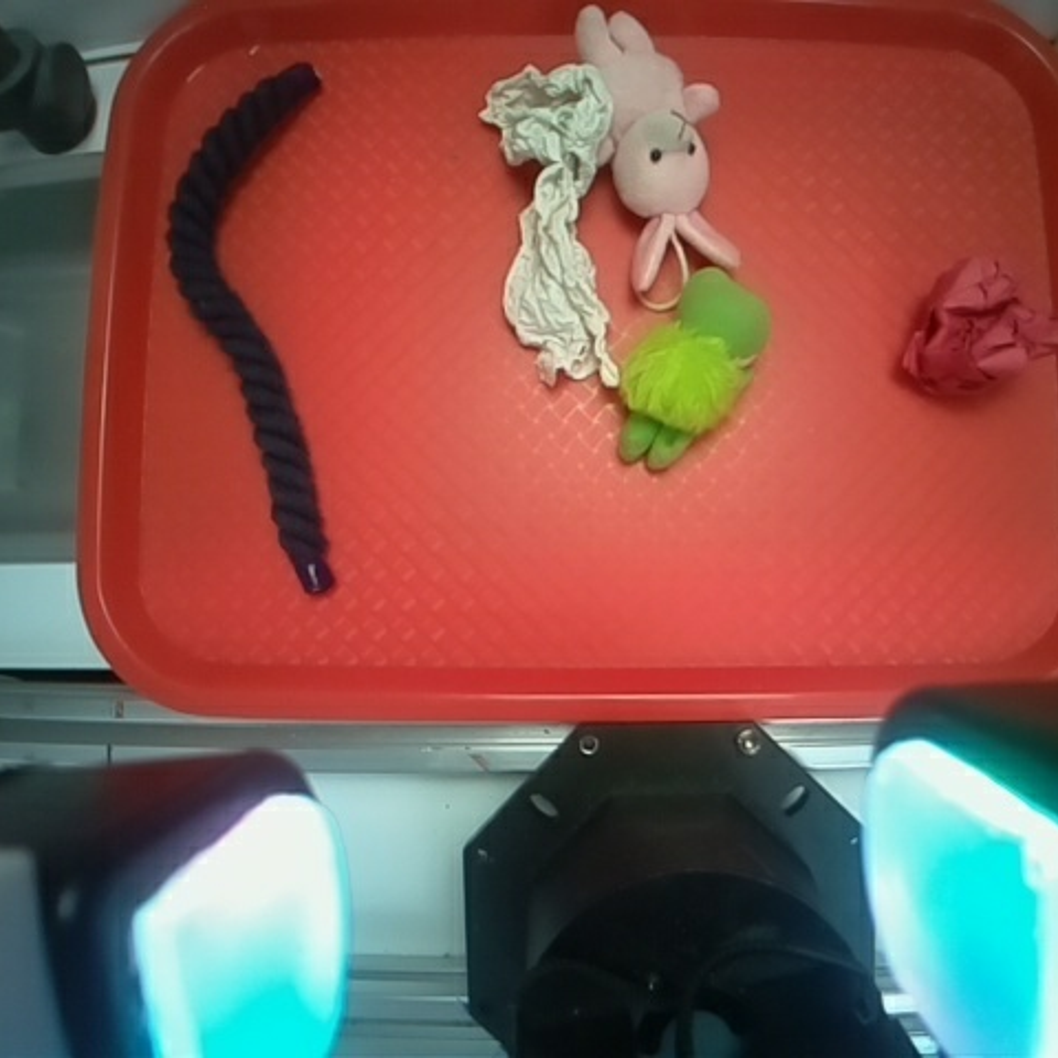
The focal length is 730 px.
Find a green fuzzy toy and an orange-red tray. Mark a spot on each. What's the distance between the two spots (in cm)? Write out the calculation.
Green fuzzy toy: at (688, 373), depth ≈ 26.1 cm
Orange-red tray: at (871, 541), depth ≈ 29.4 cm
Gap in the image plane ≈ 9.8 cm
Depth gap = 29.4 − 26.1 = 3.3 cm
Straight-line distance = √(gap in the image plane² + depth gap²) = √(9.8² + 3.3²) = 10.3 cm
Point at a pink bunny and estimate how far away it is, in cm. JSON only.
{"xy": [655, 148], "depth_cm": 26.9}
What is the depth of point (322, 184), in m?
0.293
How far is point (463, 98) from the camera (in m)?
0.297
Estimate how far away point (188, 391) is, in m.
0.287
